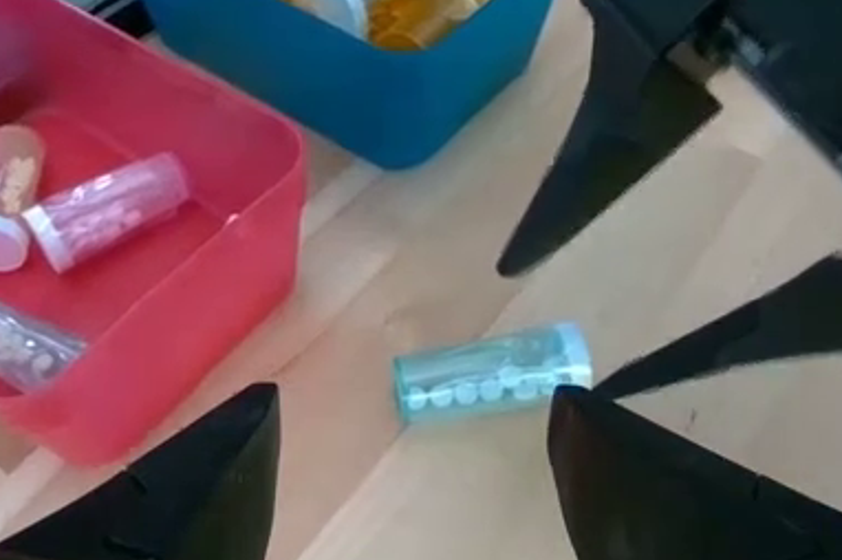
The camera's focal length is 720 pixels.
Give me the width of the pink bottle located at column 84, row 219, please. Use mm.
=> 25 mm
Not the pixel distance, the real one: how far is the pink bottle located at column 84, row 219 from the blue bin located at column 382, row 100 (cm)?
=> 12.6 cm
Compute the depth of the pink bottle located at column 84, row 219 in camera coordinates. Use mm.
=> 276 mm
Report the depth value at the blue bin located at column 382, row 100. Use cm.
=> 28.5 cm
